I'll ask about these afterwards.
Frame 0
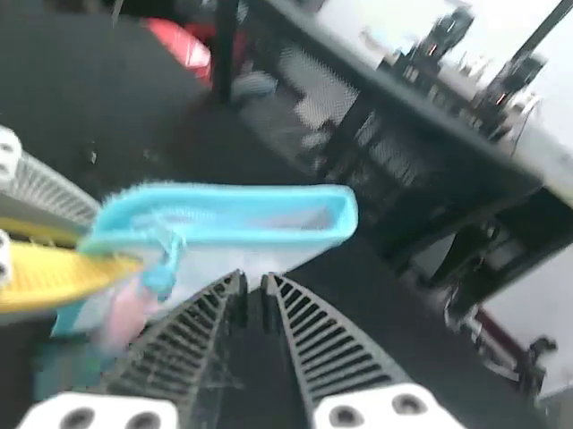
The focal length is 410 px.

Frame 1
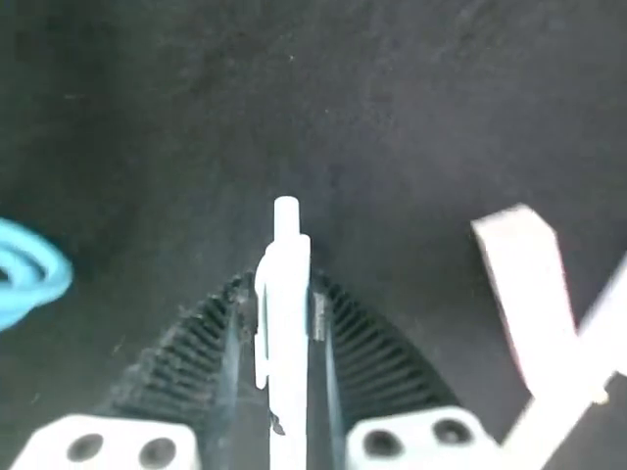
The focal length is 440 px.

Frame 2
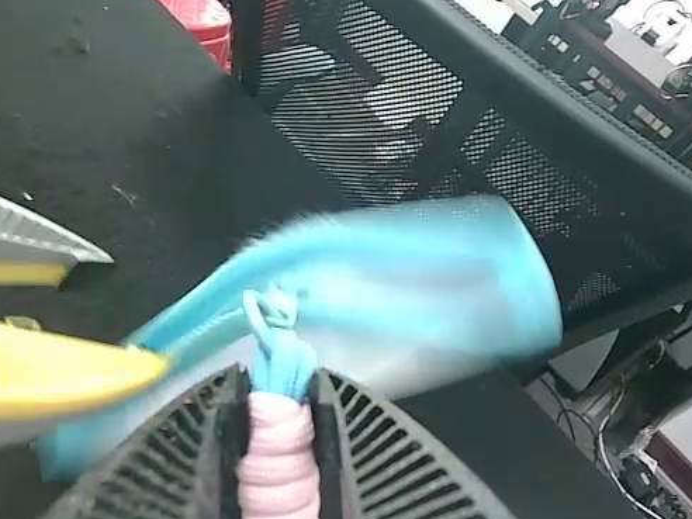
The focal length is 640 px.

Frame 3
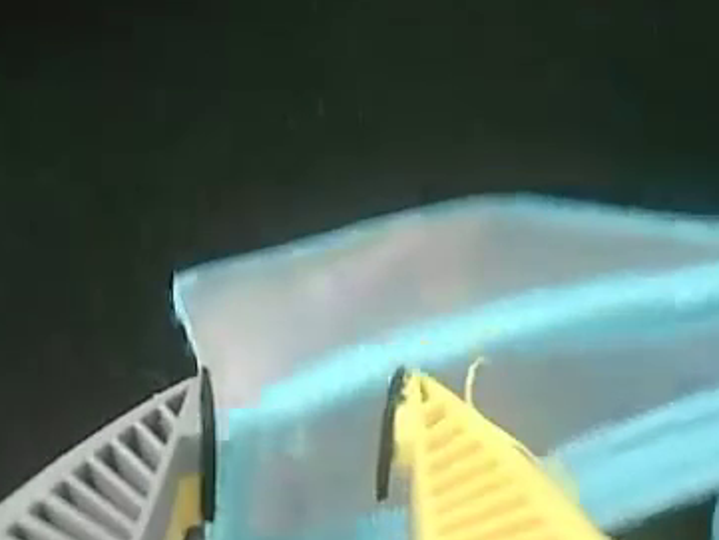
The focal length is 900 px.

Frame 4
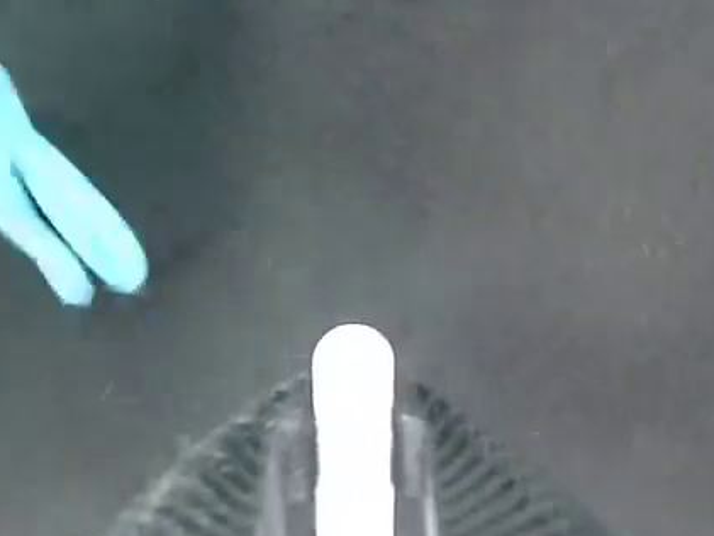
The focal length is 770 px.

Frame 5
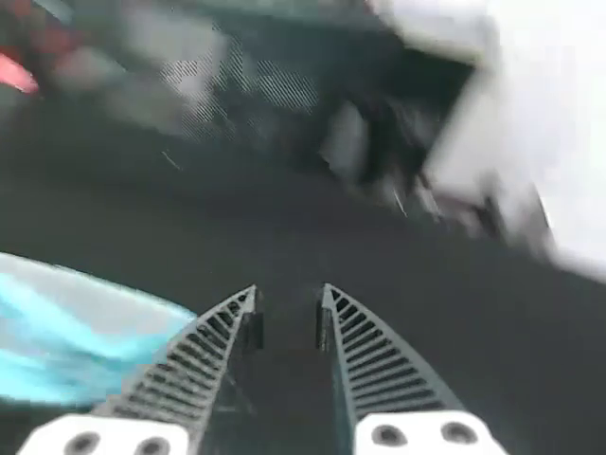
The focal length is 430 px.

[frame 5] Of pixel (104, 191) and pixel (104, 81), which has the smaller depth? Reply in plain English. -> I'd say pixel (104, 191).
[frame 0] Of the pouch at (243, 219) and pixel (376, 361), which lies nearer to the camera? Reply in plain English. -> Pixel (376, 361) is closest.
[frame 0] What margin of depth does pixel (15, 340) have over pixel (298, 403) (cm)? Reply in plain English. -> The gap is 19.1 centimeters.
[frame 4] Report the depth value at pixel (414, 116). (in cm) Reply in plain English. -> Maybe 17.6 centimeters.
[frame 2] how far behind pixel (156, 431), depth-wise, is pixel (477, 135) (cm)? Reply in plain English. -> 36.6 centimeters more distance.
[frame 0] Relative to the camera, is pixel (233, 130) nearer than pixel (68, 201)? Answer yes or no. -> no
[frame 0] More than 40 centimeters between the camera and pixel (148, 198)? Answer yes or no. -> no
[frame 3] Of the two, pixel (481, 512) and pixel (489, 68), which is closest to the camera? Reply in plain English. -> Pixel (481, 512) is in front.
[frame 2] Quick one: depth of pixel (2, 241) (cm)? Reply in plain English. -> Estimated at 17.5 centimeters.
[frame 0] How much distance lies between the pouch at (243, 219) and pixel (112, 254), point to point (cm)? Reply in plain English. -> Approximately 5.9 centimeters.
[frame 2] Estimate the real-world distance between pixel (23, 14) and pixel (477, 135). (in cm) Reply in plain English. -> Around 38.4 centimeters.
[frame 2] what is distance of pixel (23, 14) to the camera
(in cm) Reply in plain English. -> Depth: 52.5 centimeters.
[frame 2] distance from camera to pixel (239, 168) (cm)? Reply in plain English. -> Close to 52.3 centimeters.
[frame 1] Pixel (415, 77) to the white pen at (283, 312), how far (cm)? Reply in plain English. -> It comes to 7.2 centimeters.
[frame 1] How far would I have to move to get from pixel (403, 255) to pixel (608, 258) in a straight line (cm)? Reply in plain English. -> Somewhere around 6.2 centimeters.
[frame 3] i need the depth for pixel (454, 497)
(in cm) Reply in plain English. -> It's roughly 10.5 centimeters from the lens.
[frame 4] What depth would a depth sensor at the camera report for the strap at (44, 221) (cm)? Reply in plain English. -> The camera is 17.1 centimeters from the strap at (44, 221).
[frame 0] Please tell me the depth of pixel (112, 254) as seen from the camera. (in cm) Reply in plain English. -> Roughly 17.5 centimeters from the viewpoint.
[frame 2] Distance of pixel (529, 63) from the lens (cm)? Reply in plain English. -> Depth: 42.1 centimeters.
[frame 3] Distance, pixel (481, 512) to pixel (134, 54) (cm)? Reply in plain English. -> Around 32.3 centimeters.
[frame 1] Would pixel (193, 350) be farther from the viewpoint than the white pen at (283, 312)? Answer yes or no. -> no
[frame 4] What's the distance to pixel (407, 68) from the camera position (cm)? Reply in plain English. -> Maybe 17.4 centimeters.
